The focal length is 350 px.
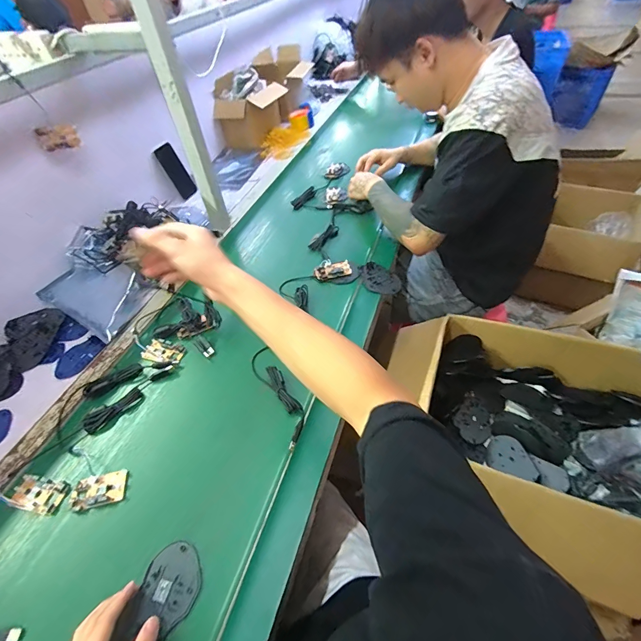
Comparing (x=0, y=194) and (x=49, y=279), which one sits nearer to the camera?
(x=0, y=194)

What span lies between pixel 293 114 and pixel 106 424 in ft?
4.66

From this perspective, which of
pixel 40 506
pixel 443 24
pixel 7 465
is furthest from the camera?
pixel 443 24

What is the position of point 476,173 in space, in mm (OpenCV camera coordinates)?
(310, -292, 701)

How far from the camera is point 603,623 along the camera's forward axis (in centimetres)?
74.7

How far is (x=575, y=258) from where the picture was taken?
1612mm

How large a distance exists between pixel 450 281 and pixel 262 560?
2.560ft

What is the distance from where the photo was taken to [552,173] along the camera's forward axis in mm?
783

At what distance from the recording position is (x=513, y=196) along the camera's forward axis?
2.612 feet

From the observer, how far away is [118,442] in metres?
0.59

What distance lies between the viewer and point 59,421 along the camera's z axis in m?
0.64

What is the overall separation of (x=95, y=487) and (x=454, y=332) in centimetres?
78.7

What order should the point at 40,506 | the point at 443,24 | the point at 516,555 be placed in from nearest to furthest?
the point at 516,555 → the point at 40,506 → the point at 443,24

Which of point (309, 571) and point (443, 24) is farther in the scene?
point (443, 24)

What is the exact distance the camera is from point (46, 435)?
2.037ft

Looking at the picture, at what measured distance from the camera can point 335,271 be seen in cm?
81.6

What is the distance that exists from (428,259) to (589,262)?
108.7 centimetres

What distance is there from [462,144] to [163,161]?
0.91m

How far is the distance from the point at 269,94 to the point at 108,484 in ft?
4.71

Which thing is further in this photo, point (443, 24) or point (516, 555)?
point (443, 24)

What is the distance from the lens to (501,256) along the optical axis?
0.91 metres

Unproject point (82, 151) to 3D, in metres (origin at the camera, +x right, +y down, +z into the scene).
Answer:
(-0.570, -0.404, 0.842)

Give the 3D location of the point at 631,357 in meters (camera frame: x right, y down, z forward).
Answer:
(0.669, 0.079, 0.756)
